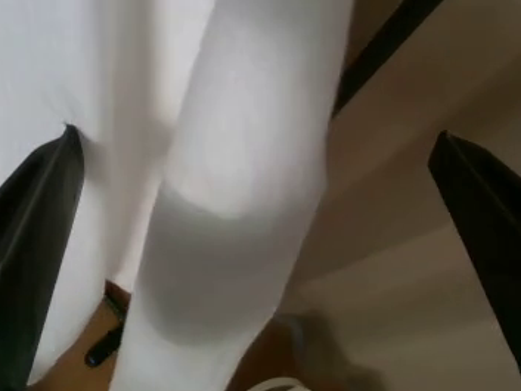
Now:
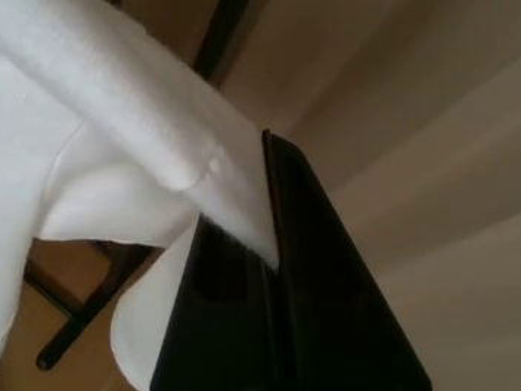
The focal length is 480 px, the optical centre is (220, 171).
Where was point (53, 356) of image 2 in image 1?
[102, 354]
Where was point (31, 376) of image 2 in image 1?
[78, 370]
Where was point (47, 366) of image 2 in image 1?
[96, 363]
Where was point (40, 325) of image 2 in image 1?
[93, 322]
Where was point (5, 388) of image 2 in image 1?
[52, 377]
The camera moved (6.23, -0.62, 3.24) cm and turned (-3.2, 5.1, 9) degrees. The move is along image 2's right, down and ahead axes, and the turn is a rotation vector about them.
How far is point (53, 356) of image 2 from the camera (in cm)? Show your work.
In image 1: (102, 354)
Lens distortion: small
Corrected for the turn = (102, 354) rotated by (3.2, -5.1, -9) degrees = (87, 347)
Shift in x = 87 − 53 = 34 px
Pixels from centre = 87 − 220 = -133 px
Depth = (focal length × move right − pixels from centre × move ahead) / shift = (480 × 6.23 − (-133) × 3.24) / 34 = (2990.4 − (-430.92)) / 34 = 3421.32 / 34 = 100.6 cm
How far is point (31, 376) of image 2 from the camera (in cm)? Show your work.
In image 1: (78, 370)
Lens distortion: small
Corrected for the turn = (78, 370) rotated by (3.2, -5.1, -9) degrees = (66, 367)
Shift in x = 66 − 31 = 35 px
Pixels from centre = 66 − 220 = -154 px
Depth = (focal length × move right − pixels from centre × move ahead) / shift = (480 × 6.23 − (-154) × 3.24) / 35 = (2990.4 − (-498.96)) / 35 = 3489.36 / 35 = 99.7 cm
